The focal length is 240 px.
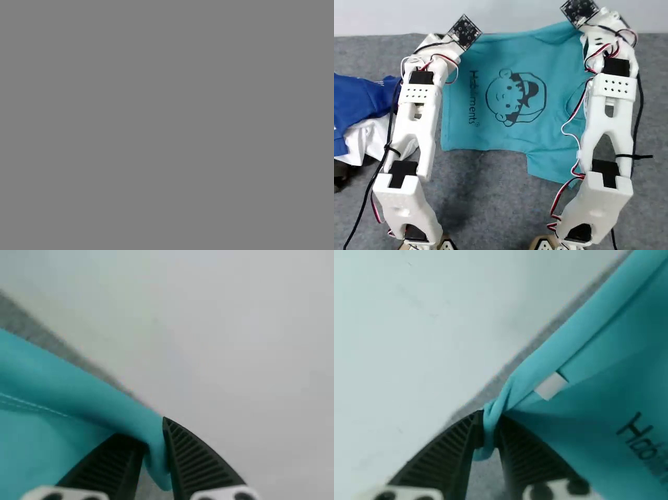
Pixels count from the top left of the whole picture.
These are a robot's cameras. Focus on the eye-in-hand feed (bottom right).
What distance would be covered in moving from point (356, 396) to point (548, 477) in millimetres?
314

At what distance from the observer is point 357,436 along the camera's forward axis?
34.9 centimetres

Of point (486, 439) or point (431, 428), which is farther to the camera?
point (431, 428)

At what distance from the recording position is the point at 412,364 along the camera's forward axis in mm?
317

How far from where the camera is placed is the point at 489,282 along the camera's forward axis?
290 mm

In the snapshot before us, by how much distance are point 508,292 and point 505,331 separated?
0.169 feet

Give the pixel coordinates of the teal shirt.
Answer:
(595, 421)

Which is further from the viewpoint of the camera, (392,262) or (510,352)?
(510,352)

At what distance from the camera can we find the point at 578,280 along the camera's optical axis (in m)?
0.315

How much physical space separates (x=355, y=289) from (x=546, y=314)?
0.235 m

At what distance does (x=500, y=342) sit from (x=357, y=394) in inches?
8.04

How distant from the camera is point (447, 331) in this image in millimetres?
308

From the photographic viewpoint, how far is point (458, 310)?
0.977 ft

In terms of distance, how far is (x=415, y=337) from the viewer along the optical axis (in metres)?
0.301

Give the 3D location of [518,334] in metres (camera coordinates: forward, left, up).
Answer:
(0.337, -0.026, 0.059)

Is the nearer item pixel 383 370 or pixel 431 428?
pixel 383 370

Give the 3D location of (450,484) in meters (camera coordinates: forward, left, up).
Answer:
(0.081, 0.017, -0.037)

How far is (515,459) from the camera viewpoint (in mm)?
94
